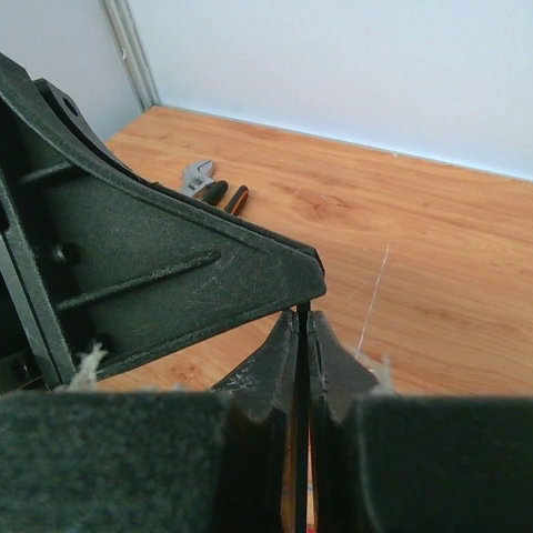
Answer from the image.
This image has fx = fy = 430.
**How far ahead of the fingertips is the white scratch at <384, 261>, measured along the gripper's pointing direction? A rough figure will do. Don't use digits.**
Twenty-five centimetres.

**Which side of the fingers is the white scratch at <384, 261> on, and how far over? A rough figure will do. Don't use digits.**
Right ten centimetres.

